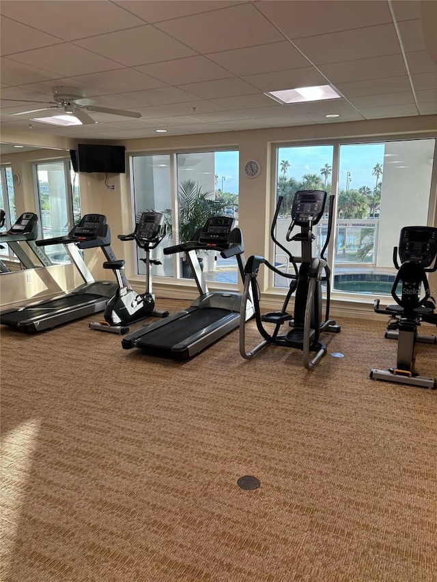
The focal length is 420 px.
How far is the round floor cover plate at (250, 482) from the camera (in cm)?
252.0
